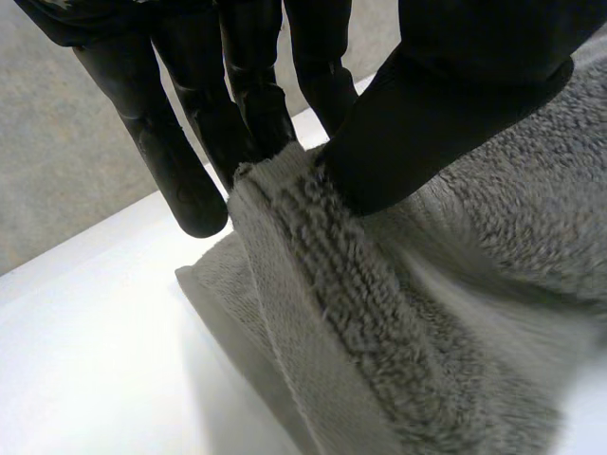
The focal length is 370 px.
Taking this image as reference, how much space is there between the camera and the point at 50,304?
420 mm

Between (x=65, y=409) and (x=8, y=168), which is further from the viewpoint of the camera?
(x=8, y=168)

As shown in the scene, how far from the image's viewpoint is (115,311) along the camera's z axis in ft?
1.137

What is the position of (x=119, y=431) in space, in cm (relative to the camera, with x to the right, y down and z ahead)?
(-10.6, 11.5, 21.1)

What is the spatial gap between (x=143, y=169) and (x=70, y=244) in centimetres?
16.5

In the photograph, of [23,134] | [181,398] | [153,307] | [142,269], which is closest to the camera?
[181,398]

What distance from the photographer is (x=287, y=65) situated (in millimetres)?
688

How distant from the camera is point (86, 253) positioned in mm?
529

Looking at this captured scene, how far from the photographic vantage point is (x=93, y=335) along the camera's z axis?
0.324m

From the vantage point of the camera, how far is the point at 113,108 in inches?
22.95

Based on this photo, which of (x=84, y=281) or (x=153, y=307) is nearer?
(x=153, y=307)

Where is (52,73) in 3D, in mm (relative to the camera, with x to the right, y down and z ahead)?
(-364, -228, 534)

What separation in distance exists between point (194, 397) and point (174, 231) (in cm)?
30.7

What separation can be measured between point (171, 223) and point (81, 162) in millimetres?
208

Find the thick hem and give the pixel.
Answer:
[275,275]

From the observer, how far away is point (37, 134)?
1.794ft

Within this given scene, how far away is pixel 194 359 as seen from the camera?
241 millimetres

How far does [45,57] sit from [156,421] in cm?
55.5
